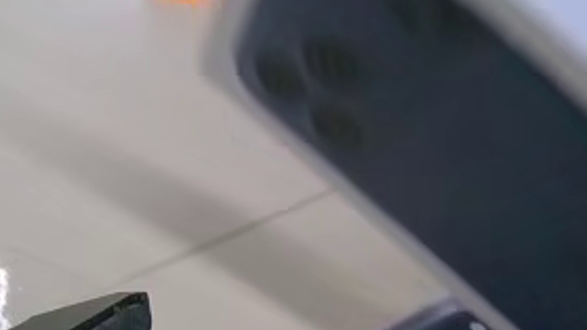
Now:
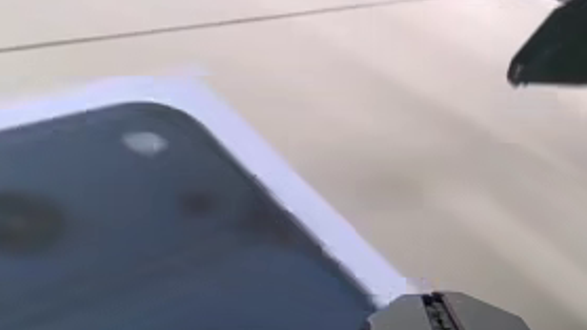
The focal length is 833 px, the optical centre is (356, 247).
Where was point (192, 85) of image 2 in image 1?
hidden
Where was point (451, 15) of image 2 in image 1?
hidden
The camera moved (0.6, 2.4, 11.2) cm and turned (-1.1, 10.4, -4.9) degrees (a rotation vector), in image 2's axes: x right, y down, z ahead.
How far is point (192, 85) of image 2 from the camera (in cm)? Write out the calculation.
Same point in image 1: hidden, so can't triangulate
Depth by eye ≈ 26.1 cm
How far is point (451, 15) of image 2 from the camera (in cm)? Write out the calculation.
Same point in image 1: hidden, so can't triangulate
Depth by eye ≈ 45.3 cm
